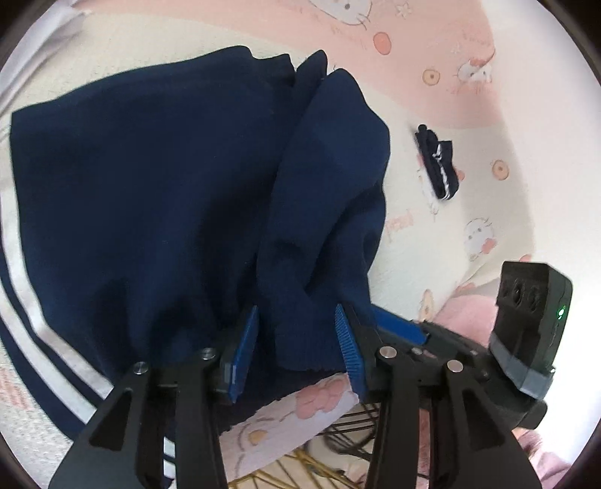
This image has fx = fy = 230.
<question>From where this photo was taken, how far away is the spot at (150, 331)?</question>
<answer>Around 9.9 centimeters.</answer>
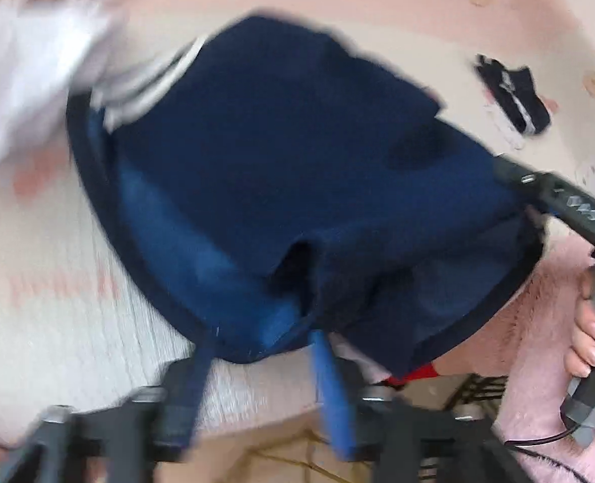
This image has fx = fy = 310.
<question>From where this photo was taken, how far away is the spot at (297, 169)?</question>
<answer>Around 19.9 centimeters.</answer>
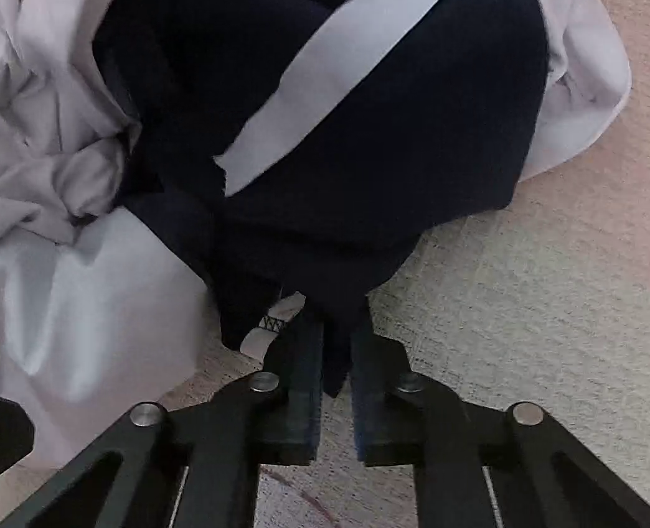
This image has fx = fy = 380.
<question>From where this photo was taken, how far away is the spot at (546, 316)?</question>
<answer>Around 11.6 centimeters.</answer>
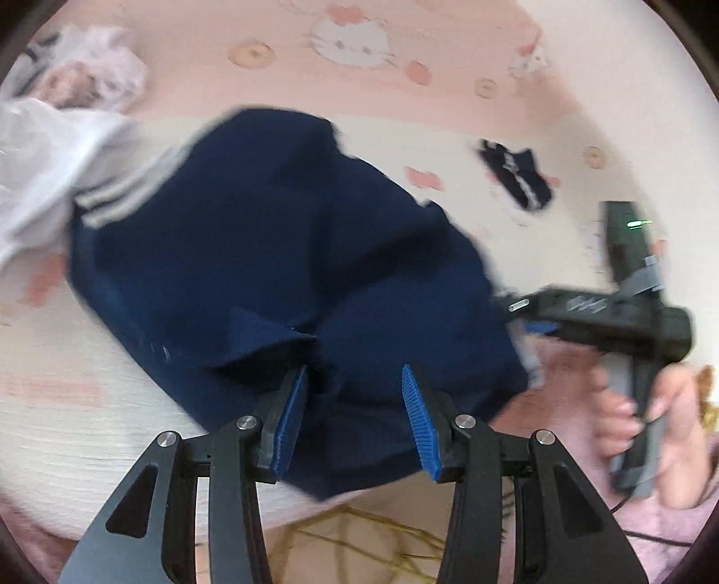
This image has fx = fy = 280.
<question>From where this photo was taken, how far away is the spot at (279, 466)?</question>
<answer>Around 6.5 centimeters.</answer>
